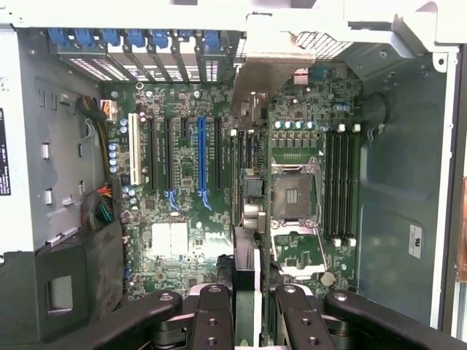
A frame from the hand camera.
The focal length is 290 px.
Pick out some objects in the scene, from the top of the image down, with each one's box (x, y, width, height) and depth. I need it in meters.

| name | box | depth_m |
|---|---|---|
| green computer motherboard | [105, 65, 256, 235] | 0.361 |
| coloured wire bundle | [77, 96, 34, 83] | 0.290 |
| coloured wire bundle | [81, 183, 33, 47] | 0.307 |

